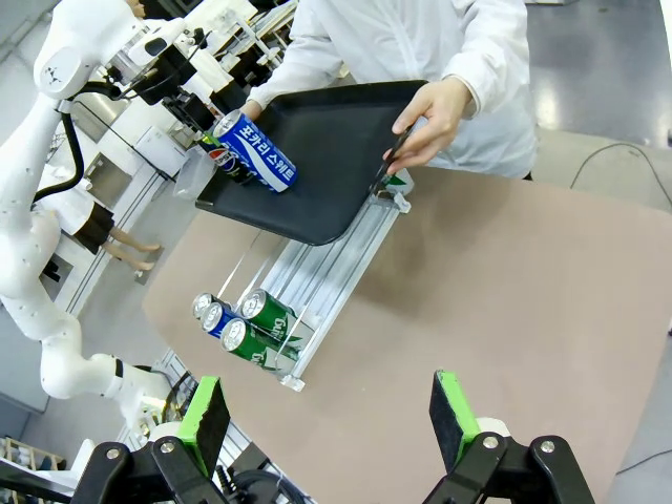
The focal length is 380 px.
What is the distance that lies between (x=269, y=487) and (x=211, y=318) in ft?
1.119

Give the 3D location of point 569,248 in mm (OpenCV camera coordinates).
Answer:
(336, -22, 466)

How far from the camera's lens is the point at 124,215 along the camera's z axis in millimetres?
3844

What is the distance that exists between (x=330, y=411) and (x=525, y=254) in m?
0.407

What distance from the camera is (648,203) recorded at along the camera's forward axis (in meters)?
1.145

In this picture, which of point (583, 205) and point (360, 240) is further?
point (360, 240)

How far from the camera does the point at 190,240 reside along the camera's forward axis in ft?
4.007

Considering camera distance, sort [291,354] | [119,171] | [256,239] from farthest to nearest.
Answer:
1. [119,171]
2. [256,239]
3. [291,354]

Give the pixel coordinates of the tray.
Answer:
[314,156]

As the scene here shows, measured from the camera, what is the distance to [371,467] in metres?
0.515

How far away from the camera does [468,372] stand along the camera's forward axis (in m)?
0.490

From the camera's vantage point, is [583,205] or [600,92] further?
[600,92]

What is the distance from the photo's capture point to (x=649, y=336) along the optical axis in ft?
1.101

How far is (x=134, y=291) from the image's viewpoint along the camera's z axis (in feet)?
9.977

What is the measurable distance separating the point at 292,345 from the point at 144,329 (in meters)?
2.374

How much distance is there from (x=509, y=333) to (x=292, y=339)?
33.5 centimetres

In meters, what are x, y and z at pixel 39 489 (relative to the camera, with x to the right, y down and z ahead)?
(-0.575, 0.446, 0.495)

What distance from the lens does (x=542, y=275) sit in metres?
0.481
